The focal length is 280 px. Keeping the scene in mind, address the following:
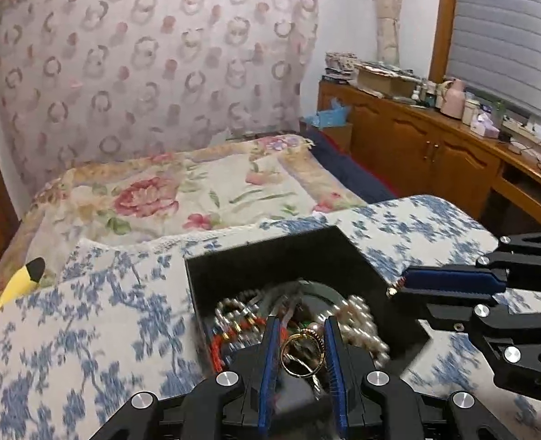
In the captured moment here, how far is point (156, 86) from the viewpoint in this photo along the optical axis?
161.6 cm

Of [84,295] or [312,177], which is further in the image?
[312,177]

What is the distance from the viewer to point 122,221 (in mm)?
821

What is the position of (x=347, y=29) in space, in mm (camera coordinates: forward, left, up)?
(1850, -560, 1570)

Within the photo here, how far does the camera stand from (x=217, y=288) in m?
0.22

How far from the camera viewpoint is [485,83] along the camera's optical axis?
1215 millimetres

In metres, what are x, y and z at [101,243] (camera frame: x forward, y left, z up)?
(0.726, 0.504, -0.054)

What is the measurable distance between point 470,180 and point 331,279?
4.116ft

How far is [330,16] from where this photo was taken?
1744mm

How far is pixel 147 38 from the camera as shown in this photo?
4.626 feet

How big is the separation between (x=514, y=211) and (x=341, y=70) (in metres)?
1.55

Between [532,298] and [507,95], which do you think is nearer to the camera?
[532,298]

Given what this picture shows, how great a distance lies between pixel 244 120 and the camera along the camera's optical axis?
200.1 centimetres

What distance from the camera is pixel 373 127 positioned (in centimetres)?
164.8

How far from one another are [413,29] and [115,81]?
6.728 ft

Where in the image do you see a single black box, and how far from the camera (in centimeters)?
(285,254), 22.9 centimeters

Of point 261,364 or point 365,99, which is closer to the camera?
point 261,364

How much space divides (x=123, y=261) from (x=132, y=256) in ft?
0.08
